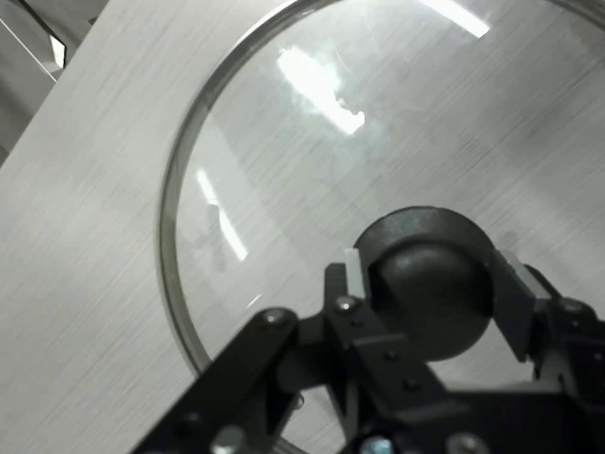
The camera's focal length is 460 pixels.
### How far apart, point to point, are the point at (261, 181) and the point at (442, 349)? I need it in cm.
20.4

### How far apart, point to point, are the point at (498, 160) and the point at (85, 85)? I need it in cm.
30.8

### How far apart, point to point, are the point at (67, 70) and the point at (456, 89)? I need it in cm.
29.3

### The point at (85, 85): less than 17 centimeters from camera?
No.

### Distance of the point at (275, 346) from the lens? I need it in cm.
10.7

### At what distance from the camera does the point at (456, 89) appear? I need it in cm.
27.3

